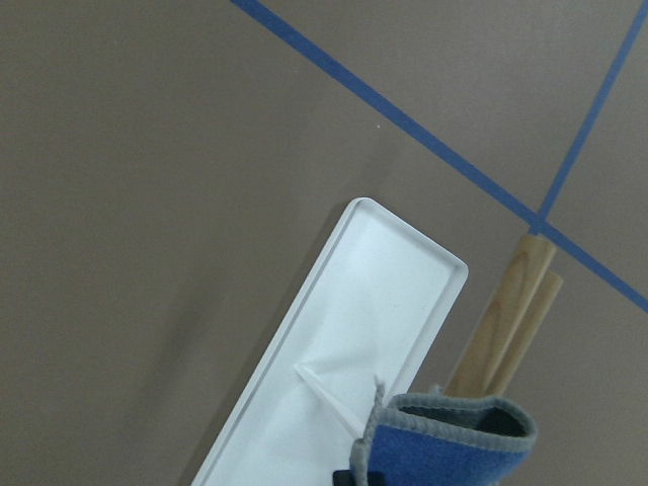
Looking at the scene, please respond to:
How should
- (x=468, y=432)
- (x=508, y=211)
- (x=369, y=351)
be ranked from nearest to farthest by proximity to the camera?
(x=468, y=432)
(x=369, y=351)
(x=508, y=211)

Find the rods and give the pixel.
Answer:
[506, 315]

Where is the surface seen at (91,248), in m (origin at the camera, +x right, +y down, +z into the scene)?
(-0.128, 0.002, 0.260)

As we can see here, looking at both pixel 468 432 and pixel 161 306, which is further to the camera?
pixel 161 306

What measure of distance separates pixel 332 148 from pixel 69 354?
0.645 ft

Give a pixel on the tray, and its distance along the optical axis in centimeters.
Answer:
(365, 305), 32.4 centimeters

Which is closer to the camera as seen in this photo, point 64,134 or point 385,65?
point 64,134

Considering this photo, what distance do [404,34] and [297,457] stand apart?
0.957 ft

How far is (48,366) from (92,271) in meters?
0.06

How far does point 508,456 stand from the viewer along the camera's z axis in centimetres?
15.5

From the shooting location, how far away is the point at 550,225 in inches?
14.87

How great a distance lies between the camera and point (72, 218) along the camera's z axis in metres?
0.25

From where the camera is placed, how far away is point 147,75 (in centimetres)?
25.8

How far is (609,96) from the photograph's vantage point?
1.253ft

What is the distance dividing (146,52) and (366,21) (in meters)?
0.14

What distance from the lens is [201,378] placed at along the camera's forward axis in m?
0.29

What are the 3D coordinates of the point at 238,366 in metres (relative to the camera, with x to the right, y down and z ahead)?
(-0.054, 0.076, 0.298)

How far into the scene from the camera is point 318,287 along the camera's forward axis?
310 millimetres

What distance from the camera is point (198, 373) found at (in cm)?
29.0
